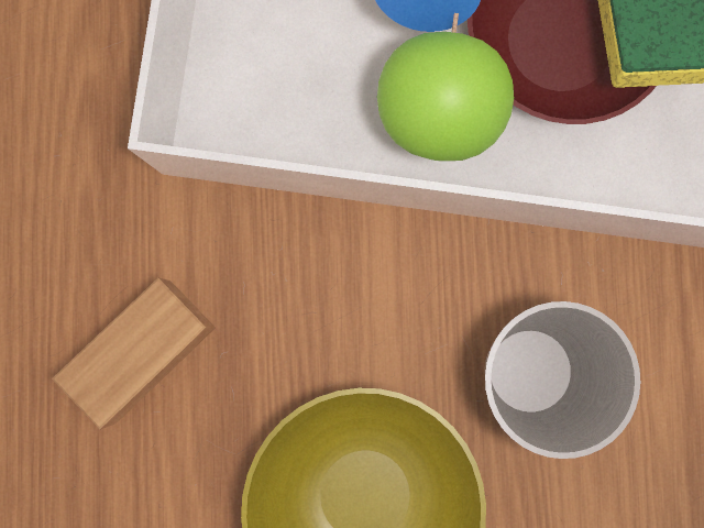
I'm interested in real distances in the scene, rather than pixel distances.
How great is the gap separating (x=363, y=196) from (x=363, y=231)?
0.028 metres

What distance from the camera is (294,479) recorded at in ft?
1.661

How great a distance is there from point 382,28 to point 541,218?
0.161 m

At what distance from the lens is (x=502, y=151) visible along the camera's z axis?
0.527 m

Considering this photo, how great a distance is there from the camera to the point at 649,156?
0.524 metres

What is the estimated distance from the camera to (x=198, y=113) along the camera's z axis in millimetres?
535

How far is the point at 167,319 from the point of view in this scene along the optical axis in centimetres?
49.5

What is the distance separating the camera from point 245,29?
538 mm

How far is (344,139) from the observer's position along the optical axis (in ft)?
1.742

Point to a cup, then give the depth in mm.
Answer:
[562, 380], 514 mm

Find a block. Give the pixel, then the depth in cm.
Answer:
[133,353], 49.4 cm

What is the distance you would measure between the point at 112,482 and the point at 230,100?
24.8cm

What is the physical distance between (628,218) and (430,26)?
15.2 centimetres

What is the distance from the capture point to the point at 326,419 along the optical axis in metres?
0.498

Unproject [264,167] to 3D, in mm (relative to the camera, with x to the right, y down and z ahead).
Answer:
(-48, -53, 460)

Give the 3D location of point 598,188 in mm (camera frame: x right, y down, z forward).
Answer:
(157, -48, 524)
